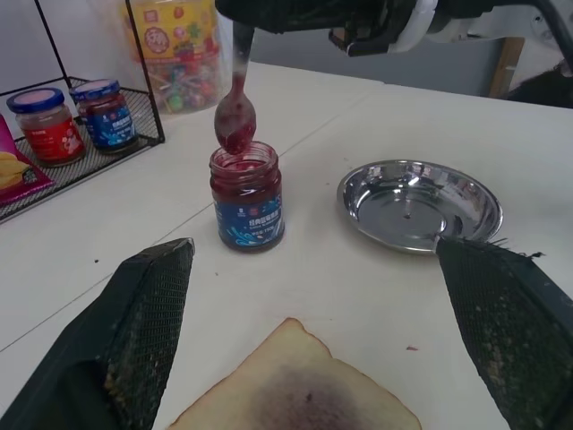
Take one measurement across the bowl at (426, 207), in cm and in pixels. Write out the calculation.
Physical size ~ 13.6 cm
Endpoints: (337, 200), (502, 214)
Size in the image = sqrt((502 - 337)**2 + (214 - 200)**2) = 166 px
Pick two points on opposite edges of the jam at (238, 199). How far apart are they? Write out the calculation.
Physical size ~ 5.1 cm
Endpoints: (215, 203), (281, 192)
Size in the image = sqrt((281 - 215)**2 + (203 - 192)**2) = 67 px
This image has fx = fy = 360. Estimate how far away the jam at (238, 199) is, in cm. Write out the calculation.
Distance = focal length * physical size / size in the image = 360 * 5.1 / 67 = 27.4 cm
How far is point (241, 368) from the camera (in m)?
0.206
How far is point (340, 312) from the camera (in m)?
0.248
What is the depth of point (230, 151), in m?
0.265
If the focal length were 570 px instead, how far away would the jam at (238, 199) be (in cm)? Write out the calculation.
Distance = focal length * physical size / size in the image = 570 * 5.1 / 67 = 43.4 cm
